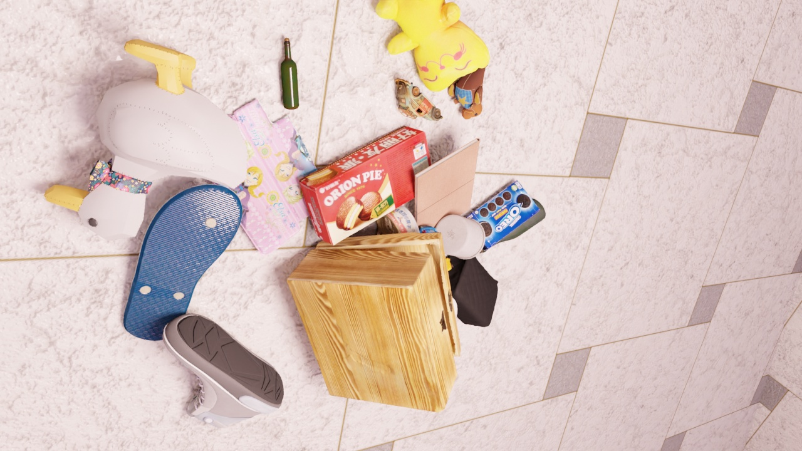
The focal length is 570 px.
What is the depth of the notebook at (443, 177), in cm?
108.6
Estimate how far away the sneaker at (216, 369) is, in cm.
95.1
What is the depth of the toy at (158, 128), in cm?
75.8
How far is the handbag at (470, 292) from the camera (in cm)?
123.1
